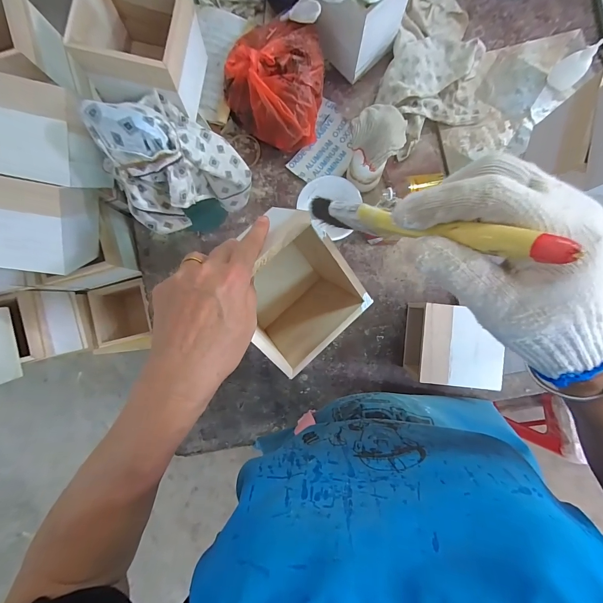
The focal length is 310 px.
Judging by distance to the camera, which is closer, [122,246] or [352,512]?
[352,512]

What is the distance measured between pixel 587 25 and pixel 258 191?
2.301 feet

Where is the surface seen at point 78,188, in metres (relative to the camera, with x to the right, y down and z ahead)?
(-0.313, -0.159, 0.432)

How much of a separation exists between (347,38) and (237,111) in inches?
8.63

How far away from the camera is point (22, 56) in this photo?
1.340 feet

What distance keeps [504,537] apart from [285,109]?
586 mm

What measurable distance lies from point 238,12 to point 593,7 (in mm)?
670

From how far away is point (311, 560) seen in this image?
0.557 feet

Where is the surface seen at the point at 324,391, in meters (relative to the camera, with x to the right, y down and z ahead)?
(0.044, 0.171, 0.586)

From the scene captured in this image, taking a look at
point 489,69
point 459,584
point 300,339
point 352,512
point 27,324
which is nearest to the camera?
point 459,584

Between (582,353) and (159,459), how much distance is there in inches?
11.22

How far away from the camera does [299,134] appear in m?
0.54

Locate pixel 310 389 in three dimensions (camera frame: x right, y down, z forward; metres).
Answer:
(0.017, 0.168, 0.587)

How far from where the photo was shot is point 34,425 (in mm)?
1524

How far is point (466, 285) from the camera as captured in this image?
0.17 metres

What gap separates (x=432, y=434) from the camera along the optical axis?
11.17 inches

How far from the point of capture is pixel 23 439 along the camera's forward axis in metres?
1.49

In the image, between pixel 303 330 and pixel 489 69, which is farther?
pixel 489 69

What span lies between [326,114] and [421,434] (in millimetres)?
574

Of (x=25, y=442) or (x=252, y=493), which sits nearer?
(x=252, y=493)

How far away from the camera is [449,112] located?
568mm

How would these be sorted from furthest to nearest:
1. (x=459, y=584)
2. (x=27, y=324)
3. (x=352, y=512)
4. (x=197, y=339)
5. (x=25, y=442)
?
1. (x=25, y=442)
2. (x=27, y=324)
3. (x=197, y=339)
4. (x=352, y=512)
5. (x=459, y=584)

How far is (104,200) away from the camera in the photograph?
545mm
